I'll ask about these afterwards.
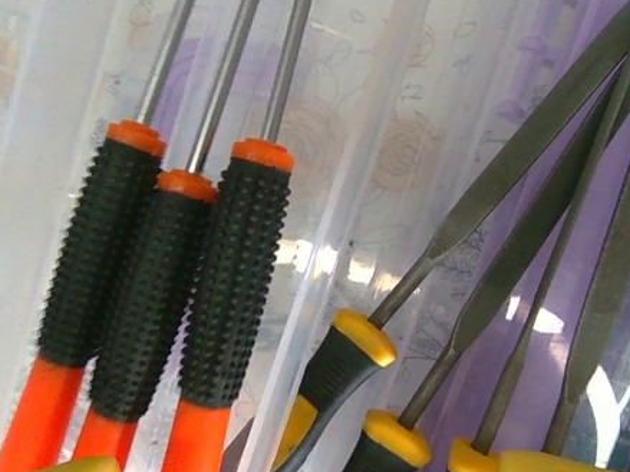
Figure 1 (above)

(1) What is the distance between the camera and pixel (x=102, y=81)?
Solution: Approximately 23.4 centimetres
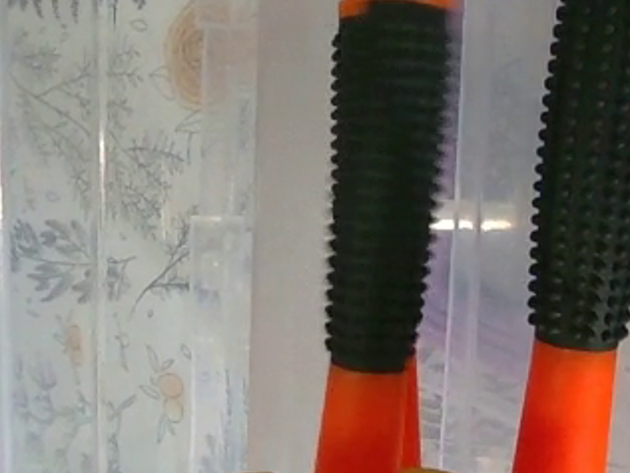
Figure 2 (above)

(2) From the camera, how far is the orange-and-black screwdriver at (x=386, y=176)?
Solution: Approximately 9.1 centimetres
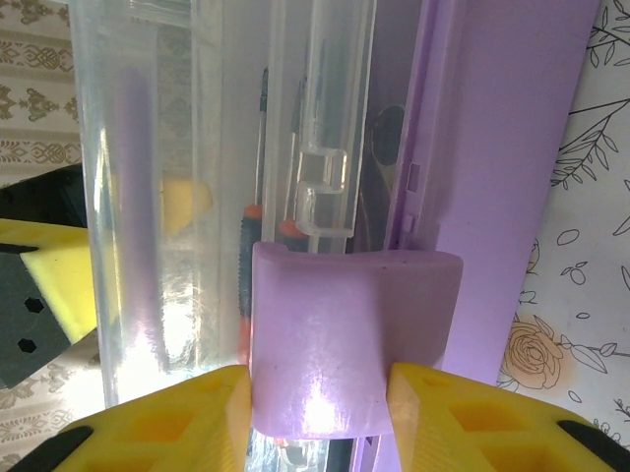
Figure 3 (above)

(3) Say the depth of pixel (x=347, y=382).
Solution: Approximately 8.9 centimetres
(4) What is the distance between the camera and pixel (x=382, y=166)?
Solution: Approximately 10.8 centimetres
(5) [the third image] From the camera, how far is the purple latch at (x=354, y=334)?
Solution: Approximately 8.6 centimetres
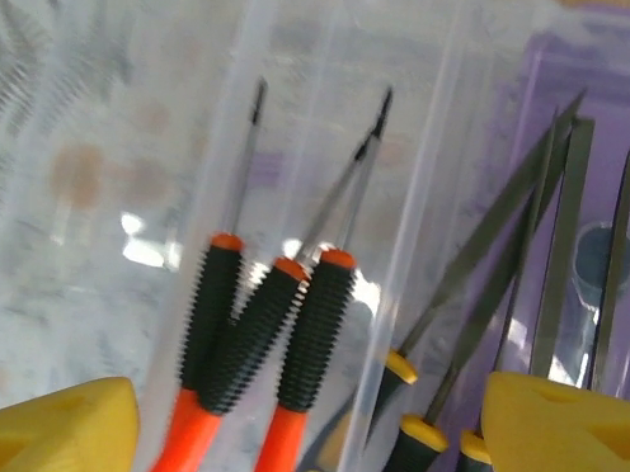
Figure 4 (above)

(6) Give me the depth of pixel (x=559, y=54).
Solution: Approximately 17.5 centimetres
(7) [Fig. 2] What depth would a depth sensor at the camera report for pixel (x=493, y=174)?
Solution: Approximately 21.8 centimetres
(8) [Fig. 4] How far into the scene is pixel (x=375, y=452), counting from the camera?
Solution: Approximately 17.3 centimetres
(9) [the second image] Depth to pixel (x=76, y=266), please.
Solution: Approximately 33.4 centimetres
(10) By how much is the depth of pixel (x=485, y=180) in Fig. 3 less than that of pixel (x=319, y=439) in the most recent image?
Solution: 5.5 centimetres
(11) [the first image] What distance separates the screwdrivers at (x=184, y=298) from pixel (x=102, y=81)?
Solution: Approximately 16.9 centimetres
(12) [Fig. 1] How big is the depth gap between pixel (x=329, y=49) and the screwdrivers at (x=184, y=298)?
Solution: Approximately 11.6 centimetres
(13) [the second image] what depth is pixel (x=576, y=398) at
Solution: Approximately 8.9 centimetres
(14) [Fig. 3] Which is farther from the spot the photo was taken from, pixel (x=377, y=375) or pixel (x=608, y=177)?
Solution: Pixel (x=608, y=177)
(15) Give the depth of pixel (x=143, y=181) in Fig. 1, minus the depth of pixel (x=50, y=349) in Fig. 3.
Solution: -2.8 centimetres
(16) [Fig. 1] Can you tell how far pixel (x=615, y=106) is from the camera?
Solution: Approximately 12.1 centimetres
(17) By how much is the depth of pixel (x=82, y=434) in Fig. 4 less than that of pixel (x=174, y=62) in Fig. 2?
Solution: 21.6 centimetres
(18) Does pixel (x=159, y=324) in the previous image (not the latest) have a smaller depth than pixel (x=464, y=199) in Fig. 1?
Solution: Yes
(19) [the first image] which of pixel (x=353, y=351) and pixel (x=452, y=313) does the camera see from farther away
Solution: Pixel (x=452, y=313)
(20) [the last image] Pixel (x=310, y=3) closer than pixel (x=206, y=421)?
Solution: No
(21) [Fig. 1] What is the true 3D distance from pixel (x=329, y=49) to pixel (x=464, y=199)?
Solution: Approximately 10.9 centimetres
